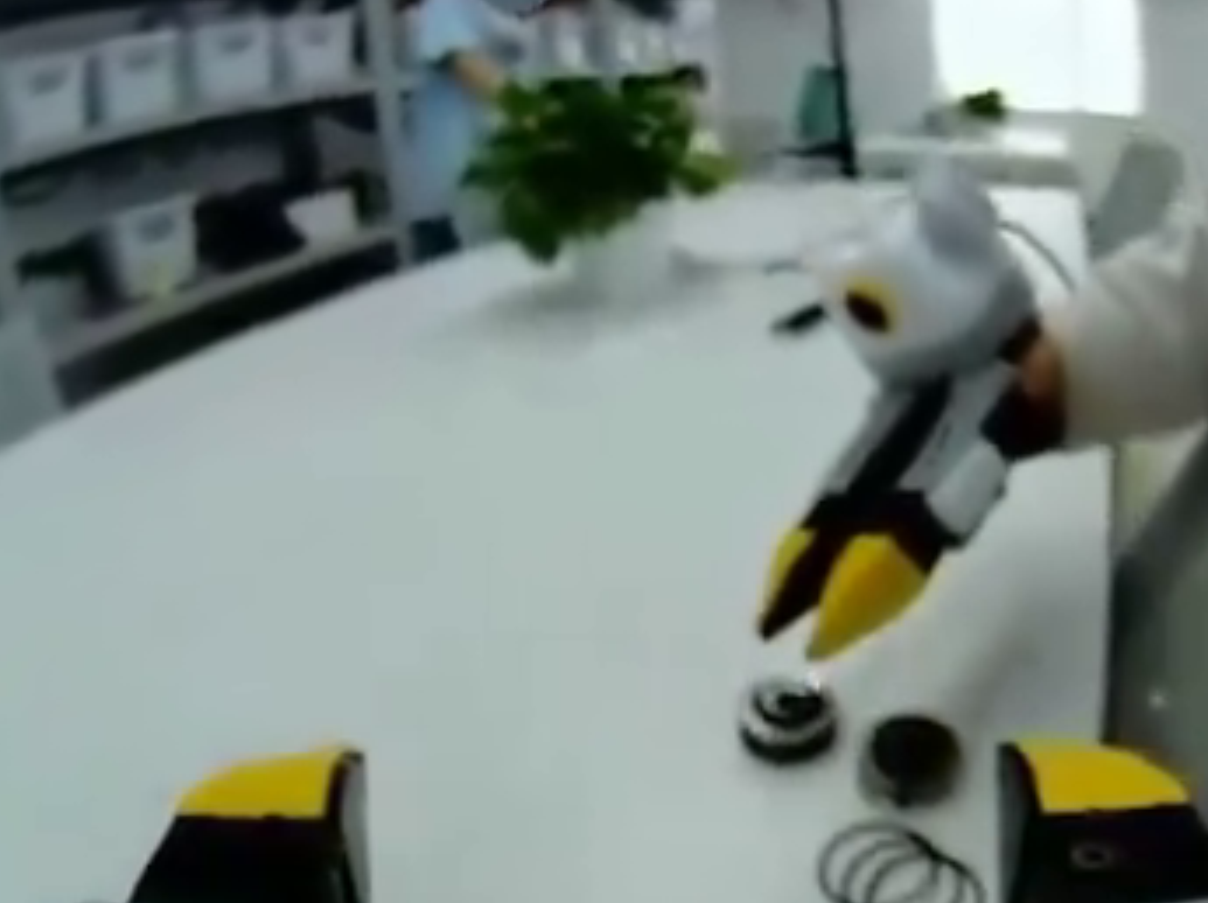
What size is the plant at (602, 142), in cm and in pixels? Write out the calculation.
Actual size ~ 27.8 cm
Edges: (488, 192), (687, 105)
Size in the image = sqrt((687 - 488)**2 + (192 - 105)**2) = 217 px
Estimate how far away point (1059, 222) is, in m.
1.275
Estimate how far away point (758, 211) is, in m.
1.583
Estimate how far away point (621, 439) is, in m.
0.589
